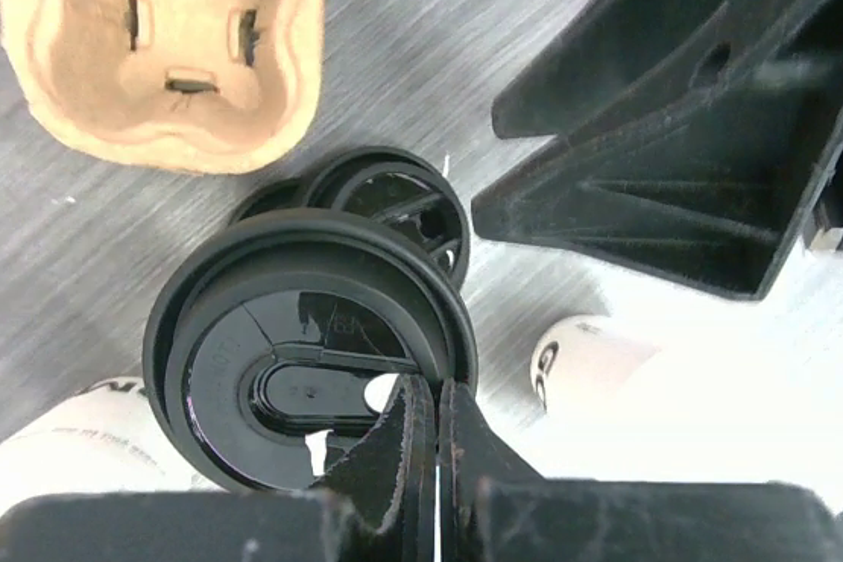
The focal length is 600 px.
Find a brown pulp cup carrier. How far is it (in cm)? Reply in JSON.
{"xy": [158, 49], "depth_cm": 24.3}
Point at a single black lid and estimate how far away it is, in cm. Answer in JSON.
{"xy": [303, 348], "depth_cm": 14.3}
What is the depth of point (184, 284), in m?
0.144
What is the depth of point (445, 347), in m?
0.155
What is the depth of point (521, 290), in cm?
33.3
